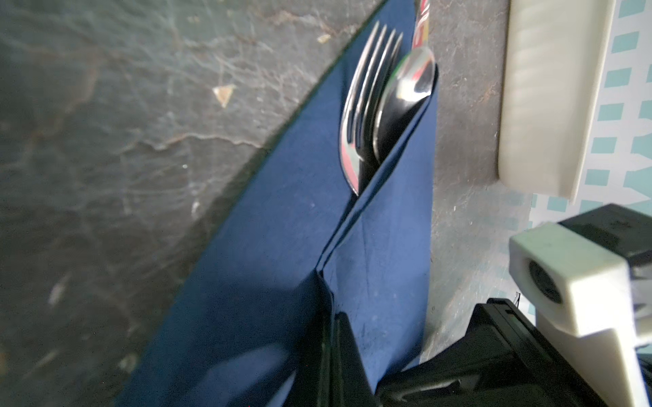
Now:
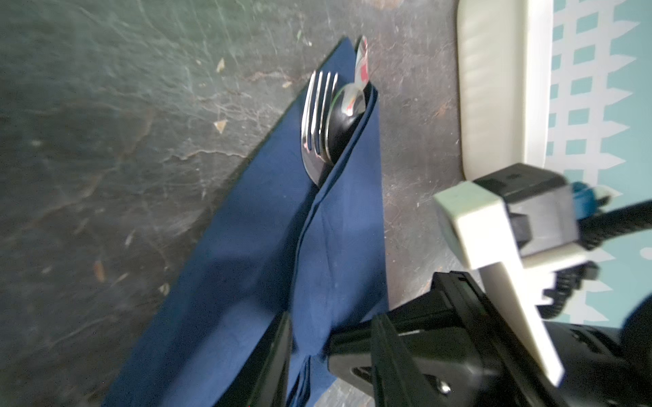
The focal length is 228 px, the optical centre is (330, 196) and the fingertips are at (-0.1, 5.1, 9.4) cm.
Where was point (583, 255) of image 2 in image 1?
out of view
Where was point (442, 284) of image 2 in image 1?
[491, 319]
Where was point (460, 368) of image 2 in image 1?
out of view
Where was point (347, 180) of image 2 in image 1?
[398, 183]
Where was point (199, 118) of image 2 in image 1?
[188, 78]
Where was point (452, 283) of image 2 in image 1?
[500, 316]
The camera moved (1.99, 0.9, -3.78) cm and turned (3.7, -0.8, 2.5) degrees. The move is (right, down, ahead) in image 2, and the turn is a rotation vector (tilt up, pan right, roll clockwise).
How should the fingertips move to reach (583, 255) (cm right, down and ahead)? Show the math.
Match in image 1: out of view, so can't triangulate
Depth by eye ≈ 9.3 cm
Right of the camera = (x − centre x) × depth / focal length = (583 − 330) × 9.3 / 228 = 10.3 cm
Down from the camera = (y − centre y) × depth / focal length = (255 − 196) × 9.3 / 228 = 2.4 cm
Offset = (right, down, depth) − fingertips = (10.3, 2.4, 9.3) − (-0.1, 5.1, 9.4) = (10.4, -2.7, -0.1) cm
Between the fingers? no
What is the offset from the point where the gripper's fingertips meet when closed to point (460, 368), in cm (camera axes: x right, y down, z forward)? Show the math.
Match in image 1: out of view, so can't triangulate
Depth by eye ≈ 10.9 cm
Right of the camera ≈ 6.2 cm
Down from the camera ≈ 7.7 cm
Offset = (right, down, depth) − fingertips = (6.2, 7.7, 10.9) − (-0.1, 5.1, 9.4) = (6.3, 2.6, 1.5) cm
Between the fingers? no
